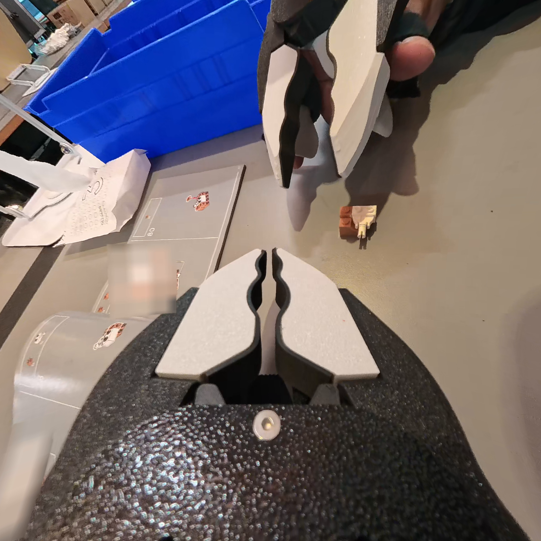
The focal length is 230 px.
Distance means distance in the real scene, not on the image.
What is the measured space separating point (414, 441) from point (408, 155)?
20.9 centimetres

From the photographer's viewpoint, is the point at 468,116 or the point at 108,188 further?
the point at 108,188

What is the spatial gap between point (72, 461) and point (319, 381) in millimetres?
58

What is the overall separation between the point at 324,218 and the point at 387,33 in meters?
0.107

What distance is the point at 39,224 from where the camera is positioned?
34.4 cm

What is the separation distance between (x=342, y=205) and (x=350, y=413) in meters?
0.168

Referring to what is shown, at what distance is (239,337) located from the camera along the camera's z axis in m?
0.073

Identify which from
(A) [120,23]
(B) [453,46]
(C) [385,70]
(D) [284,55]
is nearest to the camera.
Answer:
(C) [385,70]

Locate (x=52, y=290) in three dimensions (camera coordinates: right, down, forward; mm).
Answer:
(-256, 23, 267)

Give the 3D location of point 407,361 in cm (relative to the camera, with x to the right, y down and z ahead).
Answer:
(4.0, 2.7, 6.6)

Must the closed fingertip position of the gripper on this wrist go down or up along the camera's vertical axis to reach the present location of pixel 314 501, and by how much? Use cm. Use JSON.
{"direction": "down", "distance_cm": 5.1}

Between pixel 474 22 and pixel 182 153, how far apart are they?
0.328 metres

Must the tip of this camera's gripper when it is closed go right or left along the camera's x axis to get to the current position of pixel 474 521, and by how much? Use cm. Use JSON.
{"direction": "right", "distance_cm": 3.4}

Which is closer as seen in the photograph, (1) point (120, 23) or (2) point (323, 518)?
(2) point (323, 518)

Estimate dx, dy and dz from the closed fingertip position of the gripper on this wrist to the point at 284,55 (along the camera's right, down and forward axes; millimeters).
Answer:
(10, -132, 8)

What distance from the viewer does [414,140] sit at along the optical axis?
193mm

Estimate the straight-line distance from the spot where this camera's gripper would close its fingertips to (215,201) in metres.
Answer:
0.127

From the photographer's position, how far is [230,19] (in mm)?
187

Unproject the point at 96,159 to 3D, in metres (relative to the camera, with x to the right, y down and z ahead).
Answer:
(-0.290, -0.185, 0.378)

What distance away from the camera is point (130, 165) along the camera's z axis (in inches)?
10.91

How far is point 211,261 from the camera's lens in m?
0.203

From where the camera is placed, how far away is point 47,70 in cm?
127.1

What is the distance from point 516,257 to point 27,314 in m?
0.448

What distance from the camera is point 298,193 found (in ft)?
0.686

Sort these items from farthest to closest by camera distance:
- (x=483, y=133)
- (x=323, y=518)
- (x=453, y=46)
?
(x=453, y=46) → (x=483, y=133) → (x=323, y=518)

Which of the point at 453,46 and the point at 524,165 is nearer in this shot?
the point at 524,165

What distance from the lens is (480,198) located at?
15.4 cm
